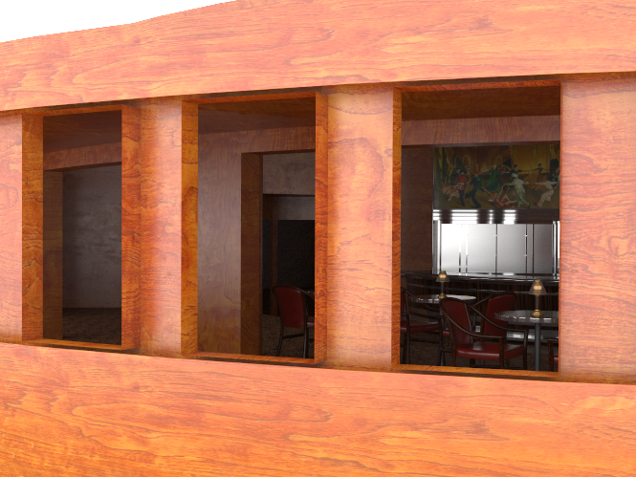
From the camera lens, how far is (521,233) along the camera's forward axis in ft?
52.4

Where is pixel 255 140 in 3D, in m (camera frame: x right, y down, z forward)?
(-0.56, -0.89, 7.78)

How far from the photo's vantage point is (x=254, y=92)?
190 inches

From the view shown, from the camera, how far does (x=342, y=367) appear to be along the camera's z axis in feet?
15.1

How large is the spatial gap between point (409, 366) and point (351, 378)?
12.3 inches

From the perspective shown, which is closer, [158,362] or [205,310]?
[158,362]

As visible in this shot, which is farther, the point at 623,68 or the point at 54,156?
the point at 54,156

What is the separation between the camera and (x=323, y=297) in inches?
181

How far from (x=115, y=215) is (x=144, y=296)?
1045 cm

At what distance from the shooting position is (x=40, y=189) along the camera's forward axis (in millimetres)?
5607

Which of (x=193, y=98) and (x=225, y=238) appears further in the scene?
(x=225, y=238)

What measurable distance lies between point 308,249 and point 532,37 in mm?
24983

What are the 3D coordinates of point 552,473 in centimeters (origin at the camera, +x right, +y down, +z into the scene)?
(112, 112, 397)

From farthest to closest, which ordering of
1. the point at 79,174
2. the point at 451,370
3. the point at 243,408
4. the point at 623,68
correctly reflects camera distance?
1. the point at 79,174
2. the point at 243,408
3. the point at 451,370
4. the point at 623,68

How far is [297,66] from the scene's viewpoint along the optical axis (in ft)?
14.6

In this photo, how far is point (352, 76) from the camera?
4.33m

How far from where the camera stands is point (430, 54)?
4.18 m

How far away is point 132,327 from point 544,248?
12067 millimetres

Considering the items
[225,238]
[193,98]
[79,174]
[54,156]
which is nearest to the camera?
[193,98]

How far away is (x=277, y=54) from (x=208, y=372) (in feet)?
5.79

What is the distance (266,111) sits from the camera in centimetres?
660

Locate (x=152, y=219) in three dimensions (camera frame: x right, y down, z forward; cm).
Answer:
(-98, -11, 515)

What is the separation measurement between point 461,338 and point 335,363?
222 centimetres
